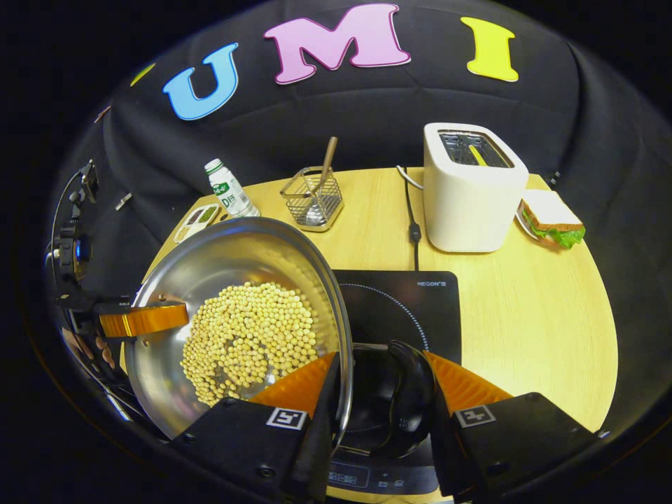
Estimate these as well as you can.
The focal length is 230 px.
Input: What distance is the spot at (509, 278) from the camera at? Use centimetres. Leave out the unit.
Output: 25.7
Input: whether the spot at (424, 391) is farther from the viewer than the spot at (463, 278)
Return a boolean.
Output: False
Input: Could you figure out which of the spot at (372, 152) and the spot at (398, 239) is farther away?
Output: spot at (372, 152)
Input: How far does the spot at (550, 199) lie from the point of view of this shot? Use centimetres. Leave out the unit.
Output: 25.8
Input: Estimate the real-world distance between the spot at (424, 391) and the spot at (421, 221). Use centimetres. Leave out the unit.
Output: 35.7
